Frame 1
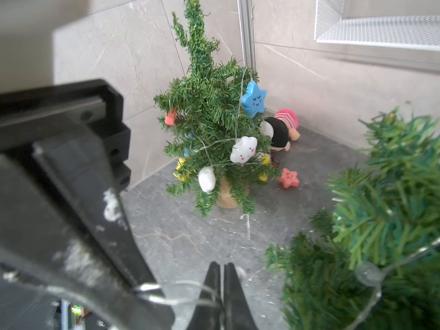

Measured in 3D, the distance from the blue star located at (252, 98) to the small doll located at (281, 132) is 0.267 meters.
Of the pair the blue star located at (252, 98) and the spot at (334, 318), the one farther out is the blue star located at (252, 98).
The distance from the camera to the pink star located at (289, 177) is 0.505 meters.
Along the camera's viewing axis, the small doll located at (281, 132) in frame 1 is 0.562 meters out.
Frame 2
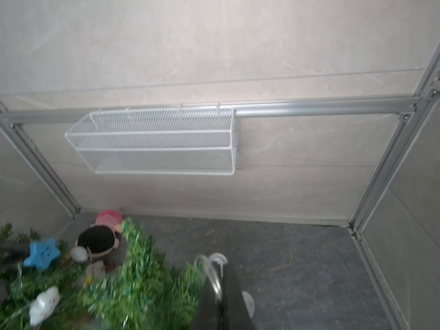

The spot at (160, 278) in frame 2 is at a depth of 0.244 meters.
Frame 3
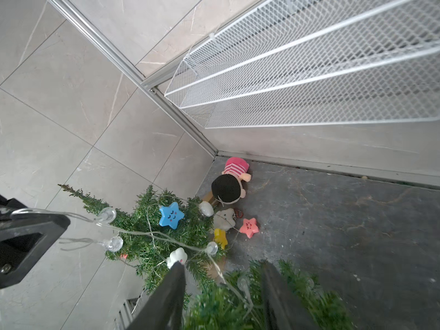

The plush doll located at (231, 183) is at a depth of 0.641 meters.
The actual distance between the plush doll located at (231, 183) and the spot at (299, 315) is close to 0.582 meters.
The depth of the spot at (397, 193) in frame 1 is 0.110 meters.
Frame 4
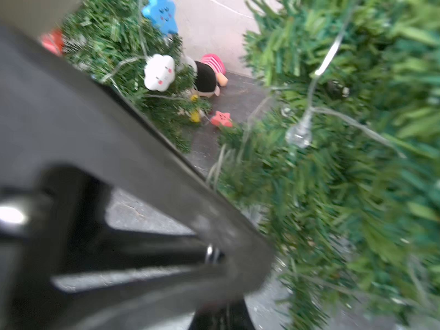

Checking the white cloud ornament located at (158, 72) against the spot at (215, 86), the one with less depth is the white cloud ornament located at (158, 72).
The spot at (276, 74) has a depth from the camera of 0.096 meters.
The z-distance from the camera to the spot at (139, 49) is 0.262 meters.
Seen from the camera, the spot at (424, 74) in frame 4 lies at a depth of 0.060 meters.
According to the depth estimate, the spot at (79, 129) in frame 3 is 0.627 meters from the camera.
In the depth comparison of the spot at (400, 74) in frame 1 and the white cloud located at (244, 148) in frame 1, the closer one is the white cloud located at (244, 148) in frame 1.
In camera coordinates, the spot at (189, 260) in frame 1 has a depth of 0.435 meters.
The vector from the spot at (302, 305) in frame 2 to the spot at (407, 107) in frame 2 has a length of 0.526 meters.
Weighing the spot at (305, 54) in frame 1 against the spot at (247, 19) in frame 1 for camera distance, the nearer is the spot at (305, 54) in frame 1.
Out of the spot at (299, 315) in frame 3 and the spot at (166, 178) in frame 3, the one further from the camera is the spot at (166, 178) in frame 3.
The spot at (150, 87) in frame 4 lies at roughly 0.274 meters from the camera.
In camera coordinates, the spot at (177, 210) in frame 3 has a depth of 0.430 meters.
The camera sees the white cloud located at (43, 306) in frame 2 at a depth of 0.348 meters.
